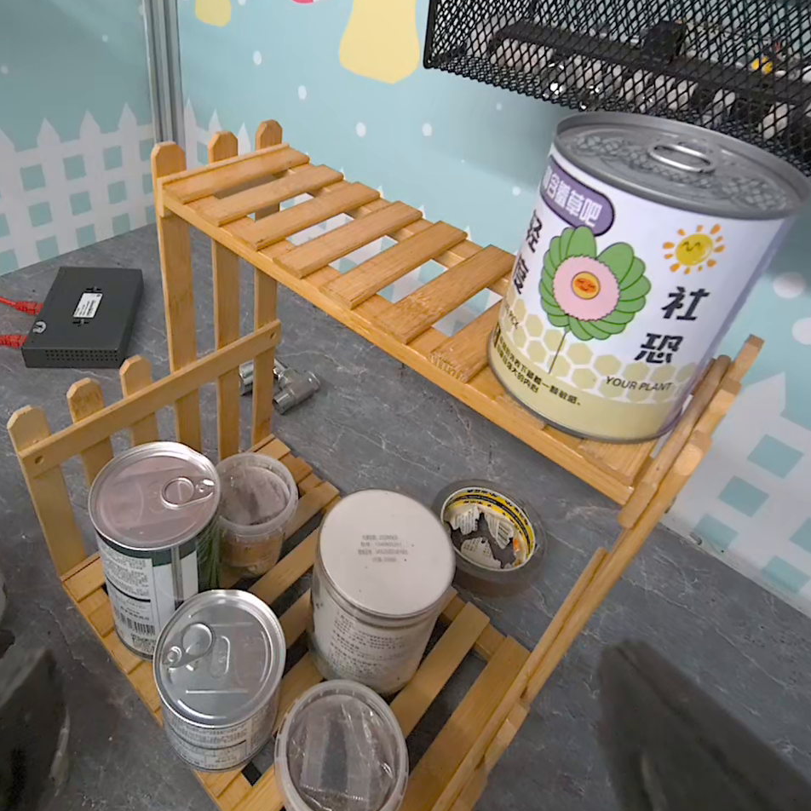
(1) For a two-finger grasp, how wide is the silver tin at (x=217, y=665)? Round it.
Solution: roughly 7 cm
(2) In this picture, how far from the camera is the silver tin at (x=217, y=665)? Round it.
Solution: roughly 33 cm
